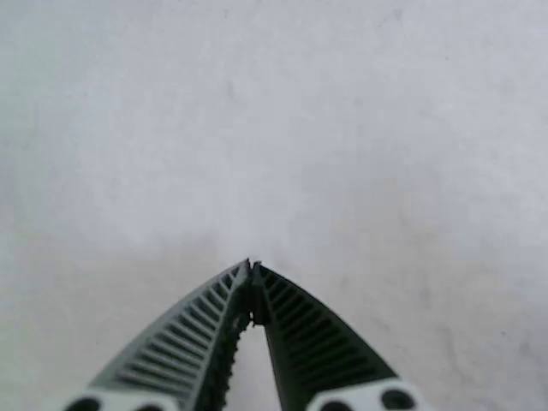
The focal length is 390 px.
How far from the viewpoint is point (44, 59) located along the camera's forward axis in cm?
15.2

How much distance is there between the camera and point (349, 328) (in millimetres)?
92

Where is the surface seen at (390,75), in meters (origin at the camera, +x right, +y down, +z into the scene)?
(0.044, -0.050, 0.149)

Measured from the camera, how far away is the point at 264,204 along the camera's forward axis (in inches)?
5.70

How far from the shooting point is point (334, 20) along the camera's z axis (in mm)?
151

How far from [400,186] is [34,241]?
0.138 meters

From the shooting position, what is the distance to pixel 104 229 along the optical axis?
145 millimetres

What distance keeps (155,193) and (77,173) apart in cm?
3.1

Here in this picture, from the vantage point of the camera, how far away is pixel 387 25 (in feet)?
0.494

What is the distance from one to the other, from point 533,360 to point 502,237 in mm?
45

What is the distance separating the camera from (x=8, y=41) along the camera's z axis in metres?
0.154

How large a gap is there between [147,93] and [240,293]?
8.9 cm

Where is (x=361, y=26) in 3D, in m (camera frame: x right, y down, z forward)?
(0.034, -0.070, 0.151)

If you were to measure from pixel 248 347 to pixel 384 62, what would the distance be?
0.118 meters

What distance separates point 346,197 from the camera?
145 mm

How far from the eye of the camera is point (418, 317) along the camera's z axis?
5.52 inches

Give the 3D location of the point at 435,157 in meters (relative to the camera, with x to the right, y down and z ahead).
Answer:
(0.061, -0.018, 0.146)

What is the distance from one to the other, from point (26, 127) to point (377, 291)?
5.77 inches
